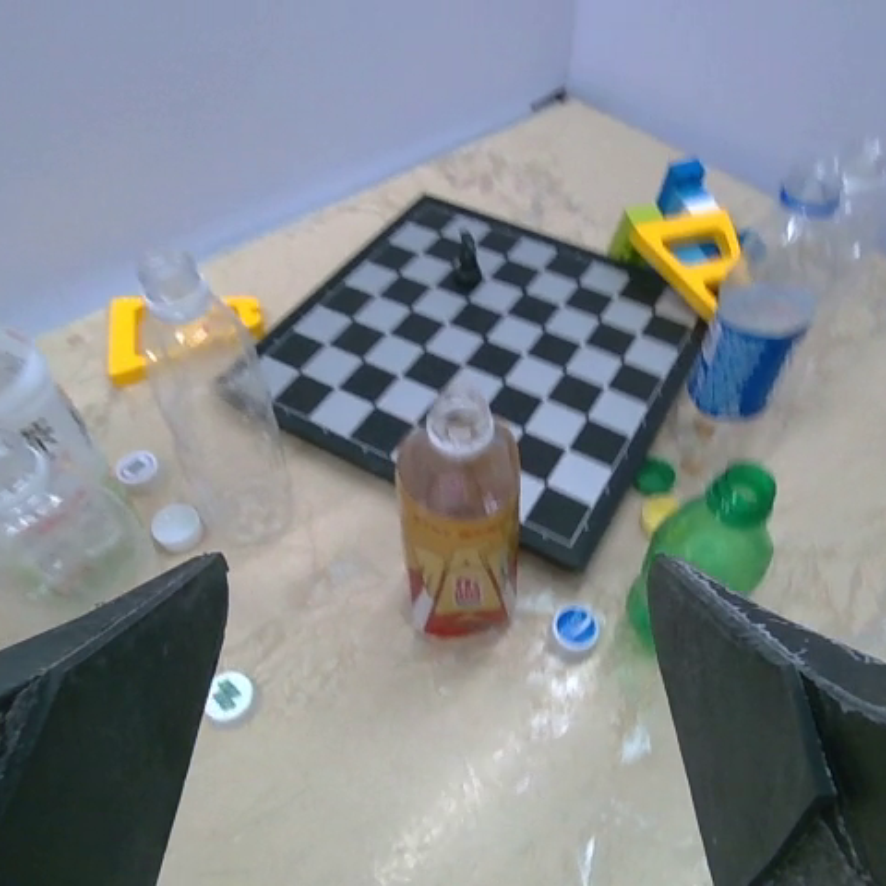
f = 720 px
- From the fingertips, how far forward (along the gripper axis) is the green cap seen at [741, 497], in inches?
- 5.0 in
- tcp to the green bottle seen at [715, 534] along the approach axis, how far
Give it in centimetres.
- 12.2 cm
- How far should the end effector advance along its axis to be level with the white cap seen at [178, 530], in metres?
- 0.199 m
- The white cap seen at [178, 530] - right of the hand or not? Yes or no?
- No
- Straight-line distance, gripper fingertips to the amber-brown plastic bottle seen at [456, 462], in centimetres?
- 18.7 cm
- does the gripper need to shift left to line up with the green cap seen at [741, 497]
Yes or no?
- No
